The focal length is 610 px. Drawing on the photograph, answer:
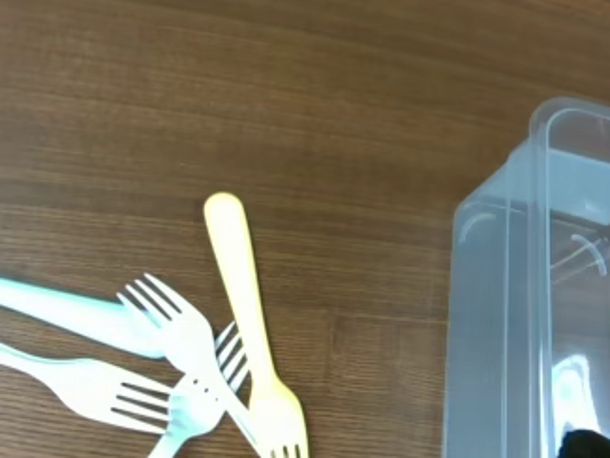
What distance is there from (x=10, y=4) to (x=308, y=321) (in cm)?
25.4

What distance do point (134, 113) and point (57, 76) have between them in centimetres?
4.9

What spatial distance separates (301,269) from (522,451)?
0.144m

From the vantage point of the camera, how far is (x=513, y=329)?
0.277 meters

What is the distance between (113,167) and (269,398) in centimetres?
15.0

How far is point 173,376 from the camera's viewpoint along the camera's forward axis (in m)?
0.299

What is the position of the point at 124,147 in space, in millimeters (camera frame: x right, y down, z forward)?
(-101, -46, 337)

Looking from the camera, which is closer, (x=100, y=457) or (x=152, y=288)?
(x=100, y=457)

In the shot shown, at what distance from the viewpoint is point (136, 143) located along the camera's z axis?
0.340 meters

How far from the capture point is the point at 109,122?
340 millimetres

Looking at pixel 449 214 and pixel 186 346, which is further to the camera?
pixel 449 214

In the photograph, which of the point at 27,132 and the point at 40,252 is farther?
the point at 27,132

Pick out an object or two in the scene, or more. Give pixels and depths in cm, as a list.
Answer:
- yellow fork [244, 327]: 31.5 cm

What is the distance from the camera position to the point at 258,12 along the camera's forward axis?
395mm

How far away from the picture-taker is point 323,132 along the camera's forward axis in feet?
1.230

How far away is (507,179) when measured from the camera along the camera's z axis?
31.0cm

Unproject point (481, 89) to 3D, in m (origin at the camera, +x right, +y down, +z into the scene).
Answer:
(0.118, -0.094, 0.420)

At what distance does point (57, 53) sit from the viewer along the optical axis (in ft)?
1.138
